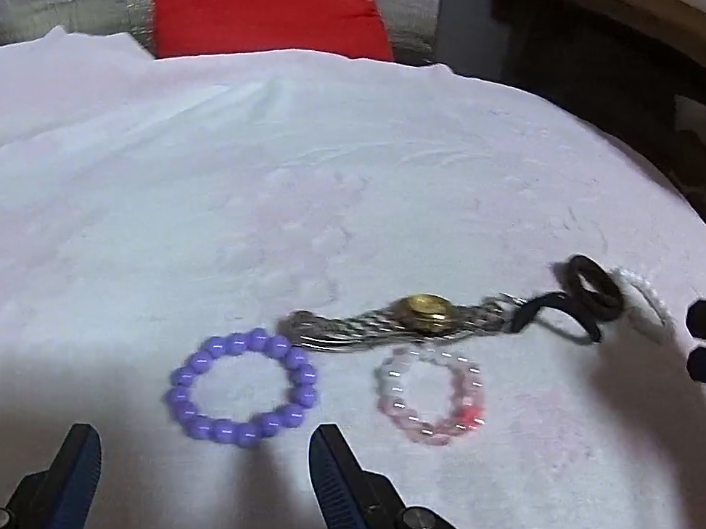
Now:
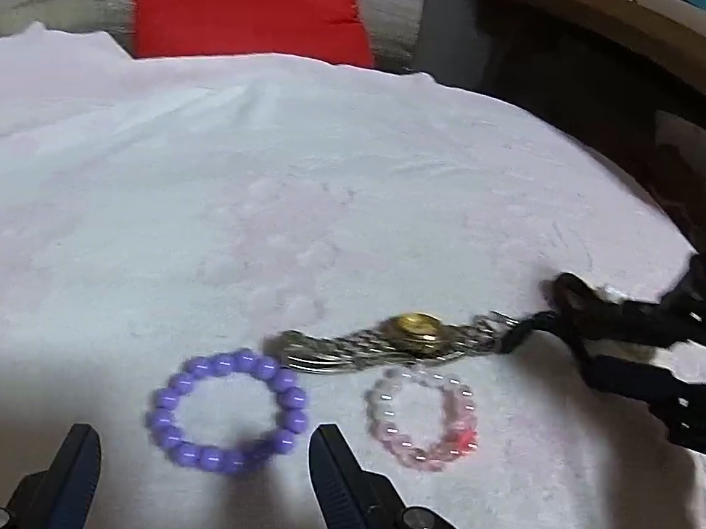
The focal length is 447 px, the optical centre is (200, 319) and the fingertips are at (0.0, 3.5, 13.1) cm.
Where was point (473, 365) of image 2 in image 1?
[482, 344]
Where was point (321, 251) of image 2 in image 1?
[333, 236]
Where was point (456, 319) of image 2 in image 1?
[465, 300]
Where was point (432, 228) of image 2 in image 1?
[443, 213]
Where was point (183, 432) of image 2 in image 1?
[199, 407]
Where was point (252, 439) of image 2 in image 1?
[264, 412]
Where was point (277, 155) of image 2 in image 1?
[292, 147]
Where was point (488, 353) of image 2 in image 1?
[497, 332]
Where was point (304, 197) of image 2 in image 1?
[317, 186]
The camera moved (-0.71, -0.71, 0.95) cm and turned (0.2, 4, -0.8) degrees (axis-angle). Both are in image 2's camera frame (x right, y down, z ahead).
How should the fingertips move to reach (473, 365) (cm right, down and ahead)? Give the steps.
In image 1: (482, 344)
Lens distortion: noticeable, but triangulation still works here
With the camera's turn undone = (482, 344) rotated by (-0.2, -4, 0.8) degrees = (440, 348)
Shift in x = 440 − 473 = -33 px
Pixels from centre = 440 − 200 = 240 px
Depth = (focal length × move right − pixels from centre × move ahead) / shift = (447 × (-0.71) − 240 × 0.95) / (-33) = (-317.37 − 228) / (-33) = -545.37 / (-33) = 16.5 cm
Right of the camera ≈ 11.7 cm
Down from the camera ≈ 2.0 cm
From the fingertips = (right, down, depth) − fingertips = (11.7, 2.0, 16.5) − (0.0, 3.5, 13.1) = (11.7, -1.5, 3.4) cm
Between the fingers? no
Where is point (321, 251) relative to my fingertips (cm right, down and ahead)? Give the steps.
In image 1: (333, 236)
Lens distortion: too large to triangulate
Depth ≈ 22.9 cm
Right of the camera ≈ 6.4 cm
Down from the camera ≈ -3.6 cm
From the fingertips = (right, down, depth) − fingertips = (6.4, -3.6, 22.9) − (0.0, 3.5, 13.1) = (6.4, -7.1, 9.8) cm
Between the fingers? no
